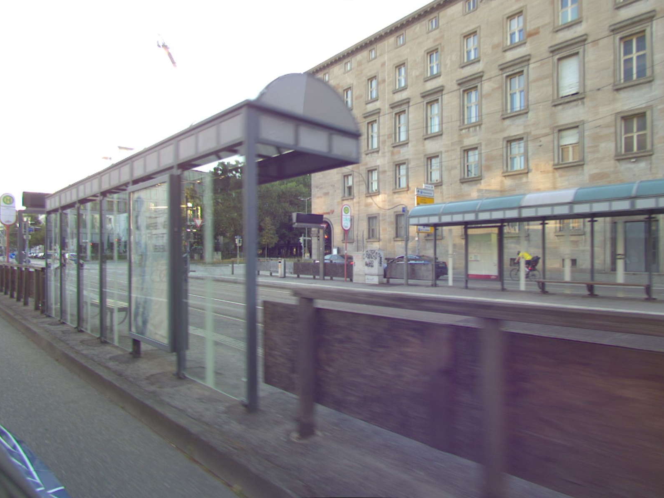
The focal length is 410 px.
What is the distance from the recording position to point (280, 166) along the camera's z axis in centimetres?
535

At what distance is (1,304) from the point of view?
38.8 feet

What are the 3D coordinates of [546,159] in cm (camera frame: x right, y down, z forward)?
(1355, -546, 2555)

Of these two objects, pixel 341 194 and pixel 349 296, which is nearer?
pixel 349 296

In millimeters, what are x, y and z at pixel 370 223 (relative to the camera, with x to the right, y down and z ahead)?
(3535, -2289, 37840)

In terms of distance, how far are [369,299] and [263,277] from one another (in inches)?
411

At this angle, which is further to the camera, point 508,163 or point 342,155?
point 508,163

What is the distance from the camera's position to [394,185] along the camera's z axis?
35.4 meters

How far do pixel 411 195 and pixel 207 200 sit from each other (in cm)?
2712

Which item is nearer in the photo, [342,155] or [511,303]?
[342,155]

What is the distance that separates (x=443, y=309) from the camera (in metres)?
11.1

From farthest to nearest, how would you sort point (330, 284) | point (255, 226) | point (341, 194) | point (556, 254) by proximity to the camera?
point (341, 194)
point (556, 254)
point (330, 284)
point (255, 226)

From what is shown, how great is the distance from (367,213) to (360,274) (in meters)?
20.0

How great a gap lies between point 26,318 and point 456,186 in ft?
89.6

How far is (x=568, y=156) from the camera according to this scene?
24909 mm

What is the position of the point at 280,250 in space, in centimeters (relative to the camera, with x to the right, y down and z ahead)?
(-305, 6, 2493)

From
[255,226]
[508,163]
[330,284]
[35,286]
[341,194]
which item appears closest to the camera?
[255,226]

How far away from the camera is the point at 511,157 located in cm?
2777

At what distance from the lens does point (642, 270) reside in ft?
71.9

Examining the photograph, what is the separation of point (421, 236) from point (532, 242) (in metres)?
8.92

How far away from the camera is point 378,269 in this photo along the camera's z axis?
17.6 meters

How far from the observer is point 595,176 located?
76.9 ft

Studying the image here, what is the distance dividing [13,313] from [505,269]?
1374 centimetres
